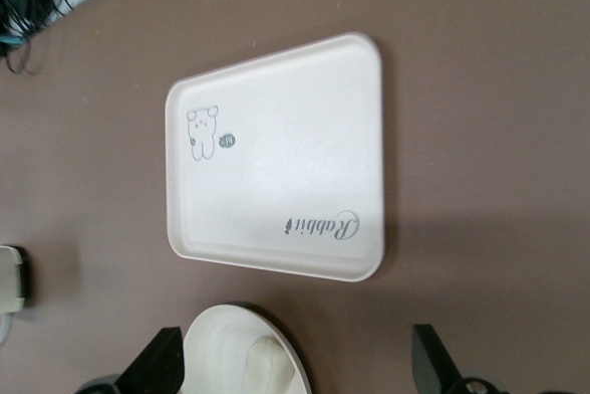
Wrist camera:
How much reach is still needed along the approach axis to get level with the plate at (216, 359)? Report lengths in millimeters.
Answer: 265 mm
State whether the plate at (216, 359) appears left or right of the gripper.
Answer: Left
